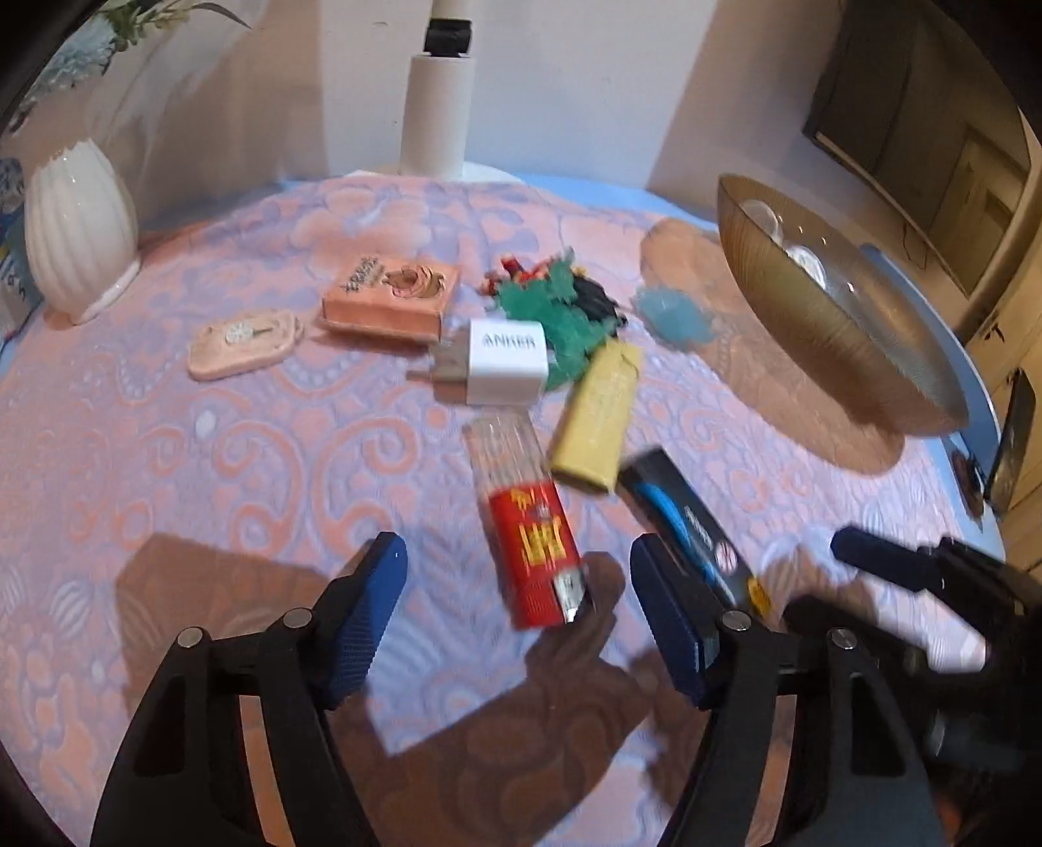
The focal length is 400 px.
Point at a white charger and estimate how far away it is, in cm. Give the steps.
Location: (505, 362)
Edge pixels: (481, 406), (487, 317)
Size in the image = √((487 - 481)² + (406 - 317)²) = 89 px
Actual size ≈ 3.3 cm
Distance from the camera = focal length × actual size / size in the image = 400 × 3.3 / 89 = 14.8 cm
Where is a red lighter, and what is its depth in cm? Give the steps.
Location: (531, 528)
Edge pixels: (492, 527), (562, 506)
Size in the image = √((562 - 492)² + (527 - 506)²) = 73 px
Actual size ≈ 2.3 cm
Distance from the camera = focal length × actual size / size in the image = 400 × 2.3 / 73 = 12.6 cm
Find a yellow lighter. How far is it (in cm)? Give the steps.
Location: (596, 417)
Edge pixels: (565, 406), (630, 422)
Size in the image = √((630 - 565)² + (422 - 406)²) = 67 px
Actual size ≈ 2.6 cm
Distance from the camera = focal length × actual size / size in the image = 400 × 2.6 / 67 = 15.5 cm
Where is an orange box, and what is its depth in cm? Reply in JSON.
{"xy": [391, 297], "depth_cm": 15.5}
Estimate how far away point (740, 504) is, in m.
0.150
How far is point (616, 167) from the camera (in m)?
0.347
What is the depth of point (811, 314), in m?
0.154
